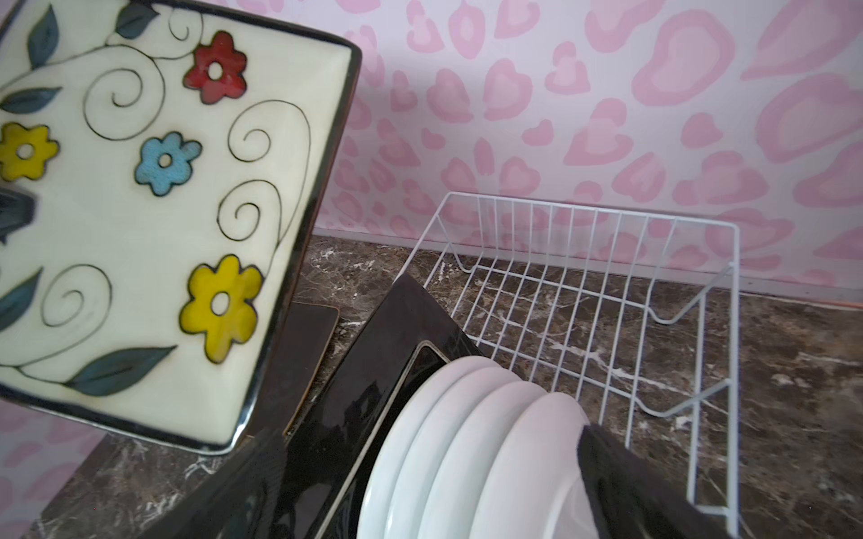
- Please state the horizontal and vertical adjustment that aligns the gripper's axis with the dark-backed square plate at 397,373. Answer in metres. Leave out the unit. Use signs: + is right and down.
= [-0.024, 0.071]
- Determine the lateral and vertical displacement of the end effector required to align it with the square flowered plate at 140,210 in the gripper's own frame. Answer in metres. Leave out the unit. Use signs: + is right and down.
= [-0.163, -0.041]
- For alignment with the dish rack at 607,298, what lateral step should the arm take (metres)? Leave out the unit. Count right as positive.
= 0.243
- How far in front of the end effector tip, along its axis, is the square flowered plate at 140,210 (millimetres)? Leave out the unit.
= 101
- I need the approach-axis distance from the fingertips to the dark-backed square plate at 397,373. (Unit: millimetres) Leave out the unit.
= 101
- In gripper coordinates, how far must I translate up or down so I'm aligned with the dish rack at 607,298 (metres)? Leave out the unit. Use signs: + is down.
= 0.129
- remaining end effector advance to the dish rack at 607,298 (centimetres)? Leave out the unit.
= 29.5
